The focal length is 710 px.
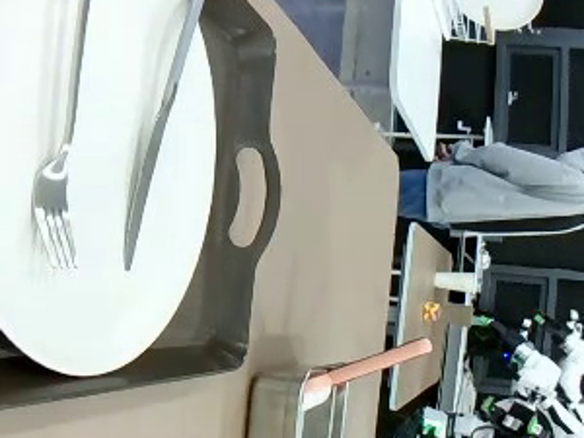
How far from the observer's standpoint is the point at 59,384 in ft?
1.154

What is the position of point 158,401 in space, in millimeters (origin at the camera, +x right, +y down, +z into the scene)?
(-98, 132, 497)

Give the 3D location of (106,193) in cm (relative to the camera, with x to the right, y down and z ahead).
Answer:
(-10.7, -1.6, 40.0)

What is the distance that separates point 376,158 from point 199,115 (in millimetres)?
651

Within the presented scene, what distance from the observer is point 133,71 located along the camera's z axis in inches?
16.33

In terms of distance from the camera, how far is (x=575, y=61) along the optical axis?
173.08 inches

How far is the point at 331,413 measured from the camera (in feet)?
2.606

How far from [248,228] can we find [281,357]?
0.173 meters

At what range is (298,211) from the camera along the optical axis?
0.768m

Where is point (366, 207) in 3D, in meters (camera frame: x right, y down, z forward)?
(0.113, -0.019, 1.068)

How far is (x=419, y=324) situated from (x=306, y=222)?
5.948 ft

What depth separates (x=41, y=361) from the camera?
0.329m

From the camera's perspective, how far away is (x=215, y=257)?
1.828 ft

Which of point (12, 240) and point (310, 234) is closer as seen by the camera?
point (12, 240)

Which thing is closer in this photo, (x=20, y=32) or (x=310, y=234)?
(x=20, y=32)

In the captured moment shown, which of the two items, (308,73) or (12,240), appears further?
(308,73)

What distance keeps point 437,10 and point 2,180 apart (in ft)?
5.056

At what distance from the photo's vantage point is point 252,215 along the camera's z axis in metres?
0.650

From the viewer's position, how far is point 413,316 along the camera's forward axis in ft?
7.880

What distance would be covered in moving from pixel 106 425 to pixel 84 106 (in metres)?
0.203

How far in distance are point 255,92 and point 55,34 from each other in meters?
0.267
